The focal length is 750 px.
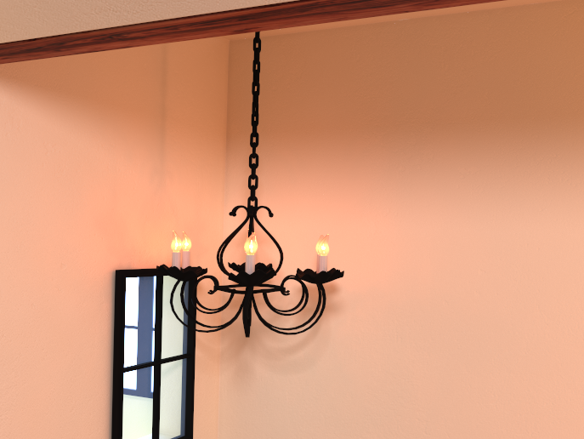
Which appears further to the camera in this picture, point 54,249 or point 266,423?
point 266,423

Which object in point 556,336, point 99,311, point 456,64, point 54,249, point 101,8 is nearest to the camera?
point 101,8

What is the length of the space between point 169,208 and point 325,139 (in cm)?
61

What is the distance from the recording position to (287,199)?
2776 millimetres

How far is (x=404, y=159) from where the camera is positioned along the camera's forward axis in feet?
8.53

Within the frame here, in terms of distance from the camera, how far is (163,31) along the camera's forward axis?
1.48 meters

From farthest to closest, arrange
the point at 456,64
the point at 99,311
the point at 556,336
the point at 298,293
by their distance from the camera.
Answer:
the point at 298,293
the point at 456,64
the point at 556,336
the point at 99,311

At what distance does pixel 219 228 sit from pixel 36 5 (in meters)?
1.49

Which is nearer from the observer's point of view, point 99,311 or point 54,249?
point 54,249

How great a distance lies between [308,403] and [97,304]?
0.92 meters

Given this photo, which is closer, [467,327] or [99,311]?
[99,311]

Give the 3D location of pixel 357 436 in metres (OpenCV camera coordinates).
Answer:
(0.23, 0.77, 2.65)

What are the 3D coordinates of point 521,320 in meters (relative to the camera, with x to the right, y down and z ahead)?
(0.72, 0.32, 2.42)

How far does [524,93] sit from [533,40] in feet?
0.54

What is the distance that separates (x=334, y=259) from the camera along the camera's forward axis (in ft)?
8.82

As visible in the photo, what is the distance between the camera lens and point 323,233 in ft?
8.89

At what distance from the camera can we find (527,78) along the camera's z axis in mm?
2450

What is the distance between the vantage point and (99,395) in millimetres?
2235

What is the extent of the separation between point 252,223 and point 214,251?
1.80 feet

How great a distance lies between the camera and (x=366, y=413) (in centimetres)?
263

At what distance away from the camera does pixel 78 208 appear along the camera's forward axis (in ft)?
7.02

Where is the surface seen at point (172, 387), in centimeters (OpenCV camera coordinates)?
(-42, 59, 259)

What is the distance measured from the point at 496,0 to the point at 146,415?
1.75 meters
